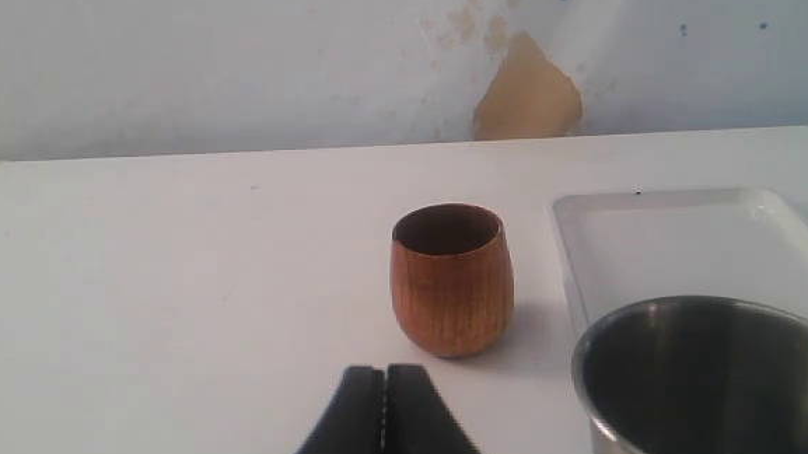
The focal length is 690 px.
the wooden cup grip opening = 71 mm
the wooden cup at pixel (x=450, y=264) → the white tray at pixel (x=735, y=243) length = 243 mm
lens-to-wooden cup distance = 379 mm
